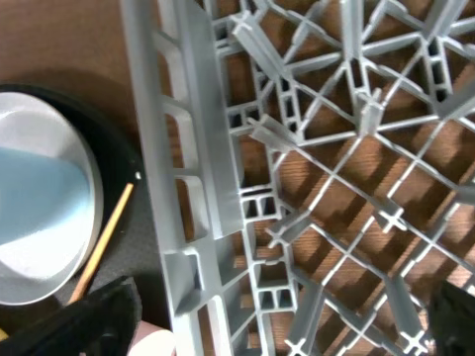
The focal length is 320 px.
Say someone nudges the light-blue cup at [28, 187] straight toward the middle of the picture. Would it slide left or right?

right

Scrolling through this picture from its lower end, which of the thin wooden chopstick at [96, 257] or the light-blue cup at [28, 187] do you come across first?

the thin wooden chopstick

